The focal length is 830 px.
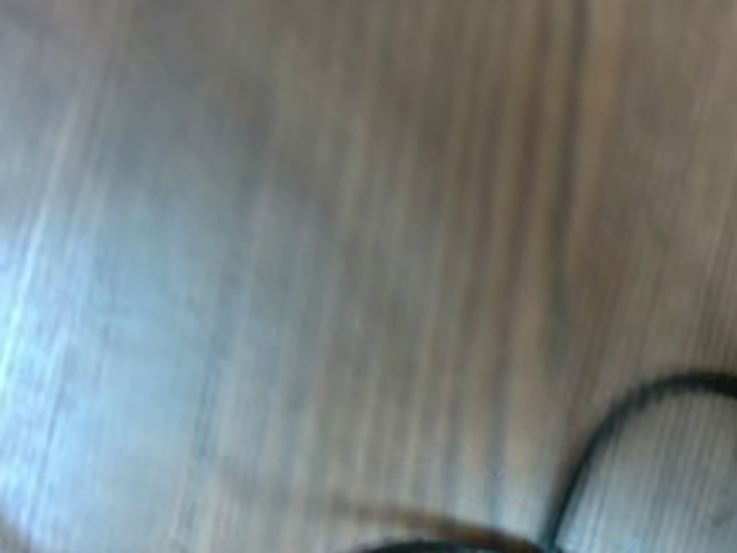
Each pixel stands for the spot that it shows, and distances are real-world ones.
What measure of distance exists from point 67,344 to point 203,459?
4.5 cm

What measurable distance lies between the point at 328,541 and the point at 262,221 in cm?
8.4

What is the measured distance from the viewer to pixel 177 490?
222 mm

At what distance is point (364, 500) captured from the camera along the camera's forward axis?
21.5cm

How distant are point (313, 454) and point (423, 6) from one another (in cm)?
11.9

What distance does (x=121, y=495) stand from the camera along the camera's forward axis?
224mm

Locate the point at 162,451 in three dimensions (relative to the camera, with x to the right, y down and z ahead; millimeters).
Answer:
(-52, 45, 223)

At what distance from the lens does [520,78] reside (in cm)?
21.5

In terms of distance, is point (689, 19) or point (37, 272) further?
point (37, 272)

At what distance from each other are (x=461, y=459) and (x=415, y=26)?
112 millimetres

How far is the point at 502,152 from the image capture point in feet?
0.70

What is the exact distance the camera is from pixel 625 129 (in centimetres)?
21.1

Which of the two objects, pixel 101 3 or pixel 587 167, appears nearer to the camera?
pixel 587 167

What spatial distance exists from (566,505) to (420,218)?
0.08 m

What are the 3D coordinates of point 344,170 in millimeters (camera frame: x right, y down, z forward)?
(-5, -27, 221)

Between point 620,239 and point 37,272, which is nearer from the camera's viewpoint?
point 620,239

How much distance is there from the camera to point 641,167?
20.9cm

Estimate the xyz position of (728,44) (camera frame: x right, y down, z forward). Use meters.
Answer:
(0.093, -0.061, 0.208)

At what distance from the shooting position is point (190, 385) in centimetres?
22.3

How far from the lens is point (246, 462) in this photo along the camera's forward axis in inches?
8.66

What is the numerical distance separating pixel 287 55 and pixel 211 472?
109mm
